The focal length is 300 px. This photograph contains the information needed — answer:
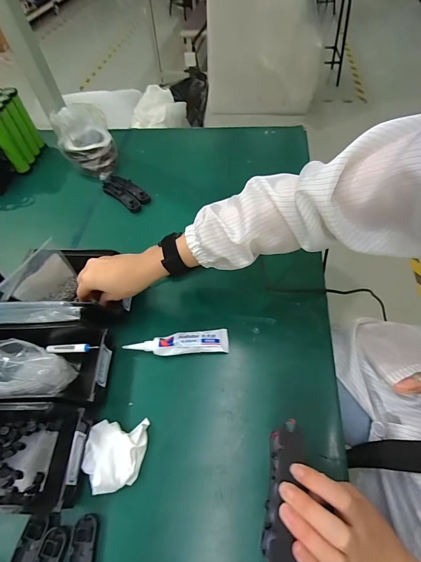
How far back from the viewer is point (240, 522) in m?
0.330

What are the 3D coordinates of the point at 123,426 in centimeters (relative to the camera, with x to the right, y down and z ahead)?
(-11.4, 19.1, 39.2)

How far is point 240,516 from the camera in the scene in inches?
13.10

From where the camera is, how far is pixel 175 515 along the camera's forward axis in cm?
33.4

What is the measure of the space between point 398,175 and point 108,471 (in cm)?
42.0

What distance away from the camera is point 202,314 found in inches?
18.86

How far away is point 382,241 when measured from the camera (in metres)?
0.311

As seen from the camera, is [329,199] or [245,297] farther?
[245,297]

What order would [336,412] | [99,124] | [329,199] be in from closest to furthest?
[329,199]
[336,412]
[99,124]

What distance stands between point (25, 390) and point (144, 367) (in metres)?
0.148

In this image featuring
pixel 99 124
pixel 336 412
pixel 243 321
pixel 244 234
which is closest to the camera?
pixel 244 234

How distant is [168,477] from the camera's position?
14.04 inches

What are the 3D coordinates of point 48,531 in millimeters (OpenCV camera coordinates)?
(-176, 273, 325)

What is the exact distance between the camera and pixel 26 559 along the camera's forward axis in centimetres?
31.7

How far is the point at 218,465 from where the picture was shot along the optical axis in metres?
0.362

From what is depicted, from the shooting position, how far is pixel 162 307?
0.485m

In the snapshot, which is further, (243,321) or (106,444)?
(243,321)

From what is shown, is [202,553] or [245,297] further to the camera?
[245,297]

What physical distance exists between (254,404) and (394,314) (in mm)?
1121

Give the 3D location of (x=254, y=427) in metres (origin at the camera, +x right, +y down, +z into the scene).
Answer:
(0.056, 0.187, 0.381)

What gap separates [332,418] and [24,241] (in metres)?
0.761

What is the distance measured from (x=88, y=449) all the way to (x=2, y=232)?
57.8cm

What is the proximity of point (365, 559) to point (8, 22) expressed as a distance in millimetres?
971
